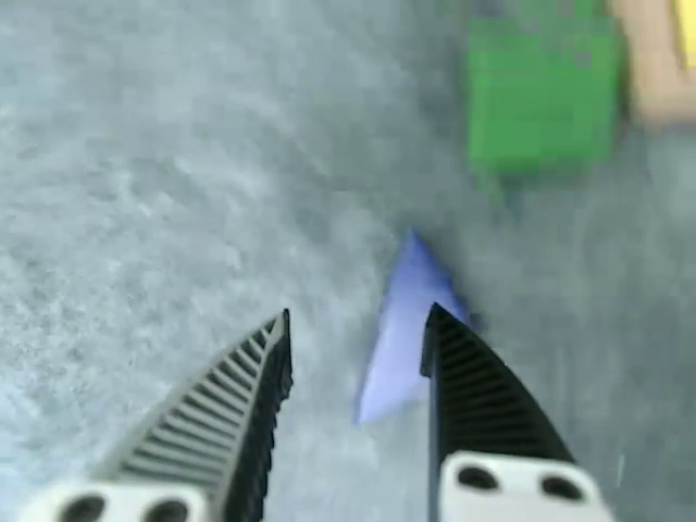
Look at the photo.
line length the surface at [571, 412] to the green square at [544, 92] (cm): 9.5
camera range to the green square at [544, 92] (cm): 11.9
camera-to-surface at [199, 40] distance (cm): 13.2
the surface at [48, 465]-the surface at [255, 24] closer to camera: surface at [255, 24]
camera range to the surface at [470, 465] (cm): 7.5
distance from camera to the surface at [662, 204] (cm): 13.3
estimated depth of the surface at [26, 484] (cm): 17.5
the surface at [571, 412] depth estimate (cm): 15.2
